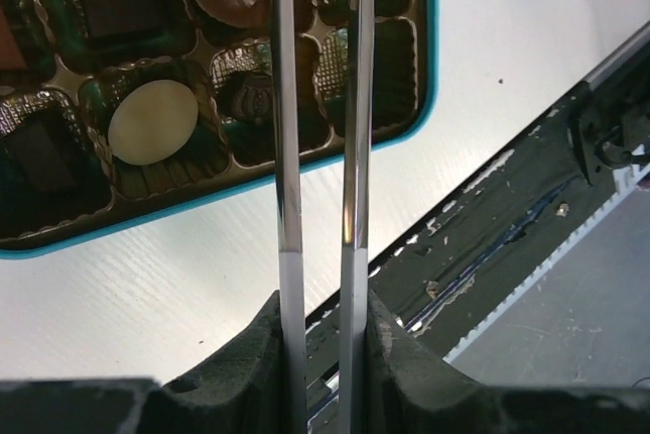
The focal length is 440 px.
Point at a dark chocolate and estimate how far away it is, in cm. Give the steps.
Location: (40, 143)
Edge pixels: (23, 171), (74, 137)
Span in the image = sqrt((74 - 23)^2 + (171 - 137)^2) = 61 px
Physical span ≈ 2.0 cm
Distance from the camera = focal length * physical span / span in the image = 440 * 2.0 / 61 = 14.4 cm
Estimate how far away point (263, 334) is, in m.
0.103
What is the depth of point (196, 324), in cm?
24.1
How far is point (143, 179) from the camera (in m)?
0.154
